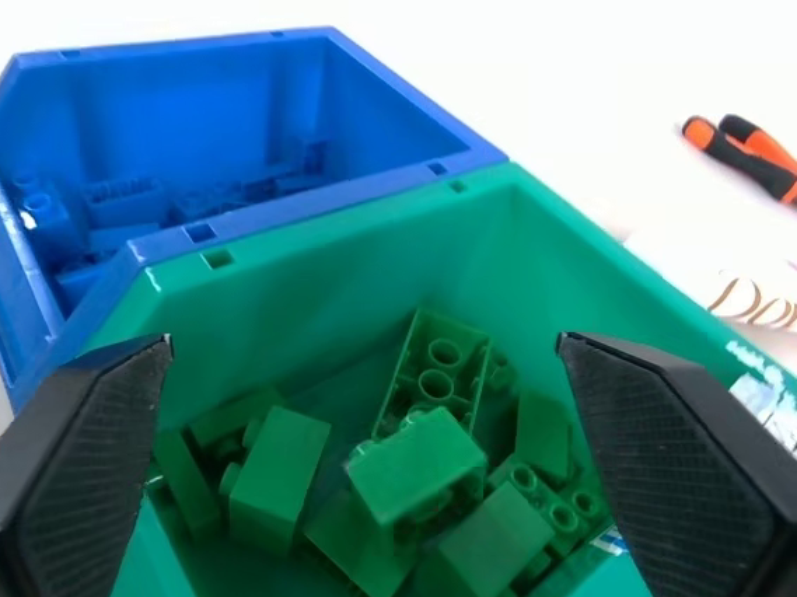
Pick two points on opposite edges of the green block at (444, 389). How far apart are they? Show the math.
True span: about 3.1 cm
Edge pixels: (395, 372), (478, 402)
Span in the image = sqrt((478 - 395)^2 + (402 - 372)^2) = 88 px
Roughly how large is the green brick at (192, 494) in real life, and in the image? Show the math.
True span: about 3.2 cm
Edge pixels: (162, 435), (210, 530)
Span in the image = sqrt((210 - 162)^2 + (530 - 435)^2) = 106 px
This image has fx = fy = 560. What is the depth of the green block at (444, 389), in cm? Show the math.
Distance from the camera = focal length * true span / span in the image = 560 * 3.1 / 88 = 19.7 cm
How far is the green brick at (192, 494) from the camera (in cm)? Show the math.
Distance from the camera = focal length * true span / span in the image = 560 * 3.2 / 106 = 16.9 cm
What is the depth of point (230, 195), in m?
0.269
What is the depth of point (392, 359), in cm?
22.6
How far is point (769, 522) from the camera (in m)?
0.055
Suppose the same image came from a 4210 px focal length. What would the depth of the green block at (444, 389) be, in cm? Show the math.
Distance from the camera = focal length * true span / span in the image = 4210 * 3.1 / 88 = 148.3 cm
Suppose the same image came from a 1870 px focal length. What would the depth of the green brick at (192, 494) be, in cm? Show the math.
Distance from the camera = focal length * true span / span in the image = 1870 * 3.2 / 106 = 56.5 cm
